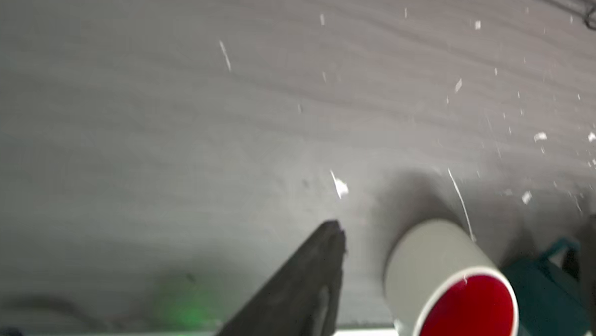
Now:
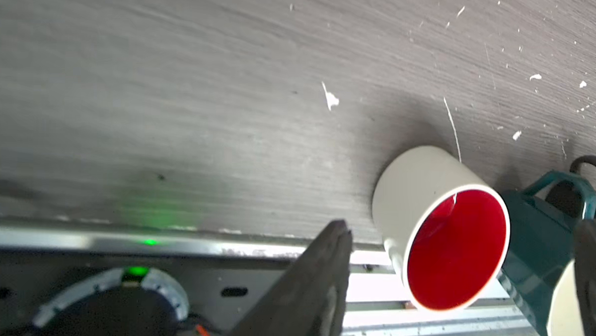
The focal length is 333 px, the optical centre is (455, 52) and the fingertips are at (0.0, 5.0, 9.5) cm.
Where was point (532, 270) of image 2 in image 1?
out of view
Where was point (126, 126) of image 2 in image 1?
[159, 235]
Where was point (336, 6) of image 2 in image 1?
[339, 100]
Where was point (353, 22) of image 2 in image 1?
[357, 112]
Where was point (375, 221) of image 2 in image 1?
[388, 301]
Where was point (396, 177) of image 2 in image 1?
[405, 255]
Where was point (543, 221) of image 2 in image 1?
[555, 293]
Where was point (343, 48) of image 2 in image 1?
[348, 137]
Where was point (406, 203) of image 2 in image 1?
[416, 280]
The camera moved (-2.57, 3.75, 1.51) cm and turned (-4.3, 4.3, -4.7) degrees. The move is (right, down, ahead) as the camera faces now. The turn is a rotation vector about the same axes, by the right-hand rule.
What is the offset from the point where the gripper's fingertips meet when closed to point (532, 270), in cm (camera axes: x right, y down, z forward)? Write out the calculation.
Match in image 1: out of view, so can't triangulate
Estimated depth ~ 26.6 cm
Right of the camera ~ 6.1 cm
Down from the camera ~ 16.3 cm
From the fingertips = (right, down, depth) - fingertips = (6.1, 16.3, 26.6) - (0.0, 5.0, 9.5) = (6.1, 11.3, 17.1) cm
If I closed now, would that point be between the fingertips? no
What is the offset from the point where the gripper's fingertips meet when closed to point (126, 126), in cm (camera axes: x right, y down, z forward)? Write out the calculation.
Match in image 1: (159, 235)
Lens distortion: small, but non-square pixels can throw off triangulation
Estimated depth ~ 18.7 cm
Right of the camera ~ -18.6 cm
Down from the camera ~ 3.9 cm
From the fingertips = (right, down, depth) - fingertips = (-18.6, 3.9, 18.7) - (0.0, 5.0, 9.5) = (-18.6, -1.1, 9.2) cm
If I closed now, would that point be between the fingertips? no
